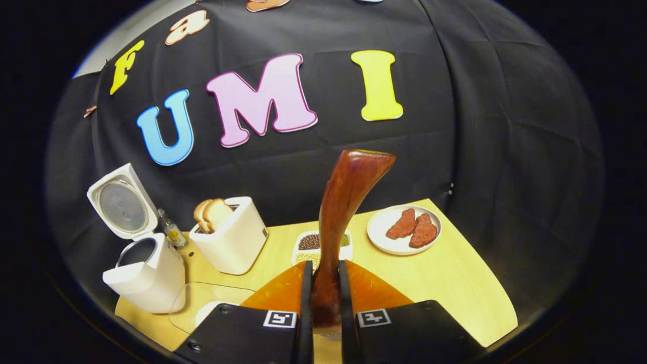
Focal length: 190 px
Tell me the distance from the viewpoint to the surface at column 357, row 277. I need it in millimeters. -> 109 mm
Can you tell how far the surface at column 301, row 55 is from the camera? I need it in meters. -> 0.508 m
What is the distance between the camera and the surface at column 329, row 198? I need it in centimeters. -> 10.4 cm
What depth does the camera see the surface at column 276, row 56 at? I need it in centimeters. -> 50.4 cm
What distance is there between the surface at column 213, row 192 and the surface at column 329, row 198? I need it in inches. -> 28.3 in
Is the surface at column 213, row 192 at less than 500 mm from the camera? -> no
